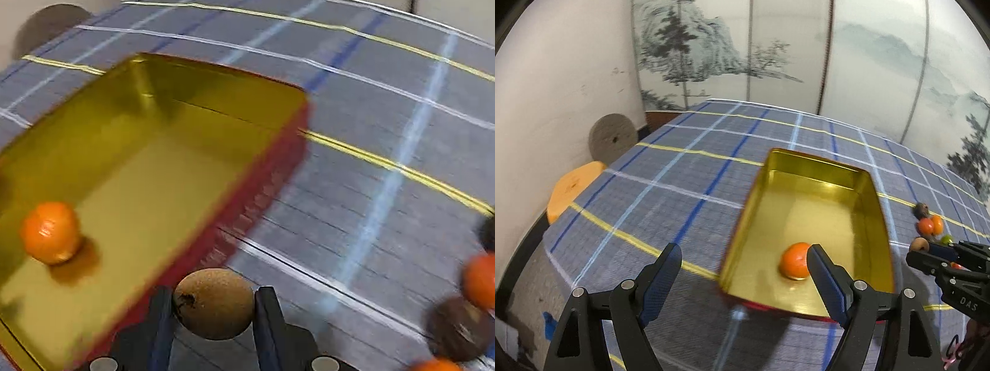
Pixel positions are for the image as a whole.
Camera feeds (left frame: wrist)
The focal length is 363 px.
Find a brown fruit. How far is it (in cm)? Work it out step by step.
Position in the image: (213, 304)
Endpoints: (213, 268), (213, 340)
Span in the image = 340 - 268 = 72 px
True span: about 2.3 cm
Distance from the camera = focal length * true span / span in the image = 363 * 2.3 / 72 = 11.6 cm
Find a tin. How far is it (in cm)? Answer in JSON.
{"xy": [121, 163], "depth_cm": 28.2}
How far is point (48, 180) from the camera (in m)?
0.28
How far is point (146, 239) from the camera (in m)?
0.23
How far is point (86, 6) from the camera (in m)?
1.56
